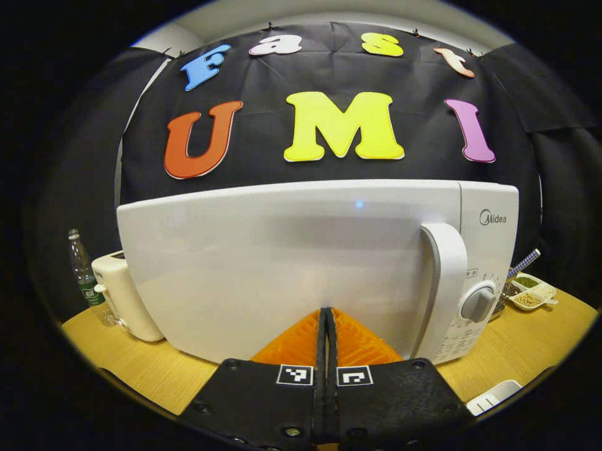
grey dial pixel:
(478, 301)
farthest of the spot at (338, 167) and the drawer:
Can't see any drawer
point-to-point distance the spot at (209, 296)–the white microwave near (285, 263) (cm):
8.5
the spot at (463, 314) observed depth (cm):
11.5
